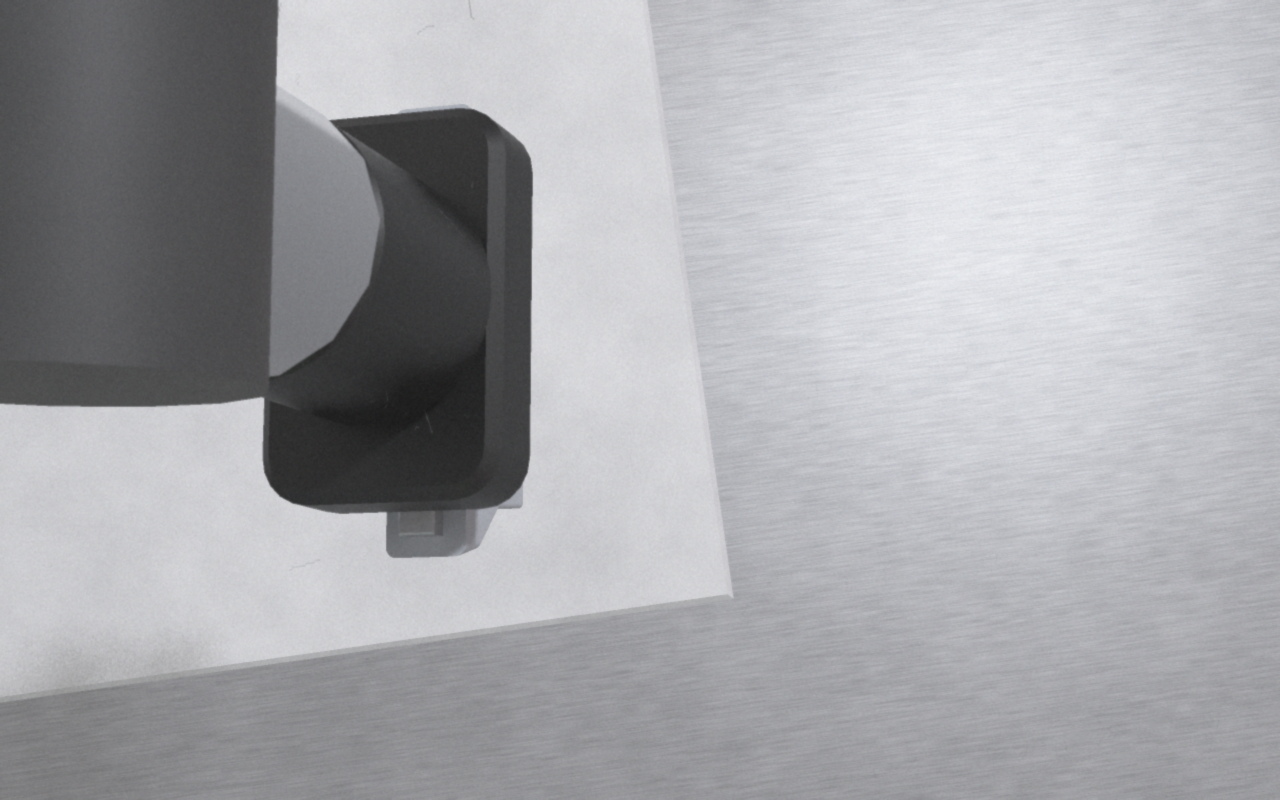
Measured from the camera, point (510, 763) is 1.7 metres away.
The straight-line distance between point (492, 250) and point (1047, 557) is 1.3 metres.
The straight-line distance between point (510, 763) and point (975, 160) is 0.6 metres.
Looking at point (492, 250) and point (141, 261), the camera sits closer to point (141, 261).
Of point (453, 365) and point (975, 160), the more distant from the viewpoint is point (975, 160).
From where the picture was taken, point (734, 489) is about 1.7 metres away.
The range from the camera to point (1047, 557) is 1.7 metres.
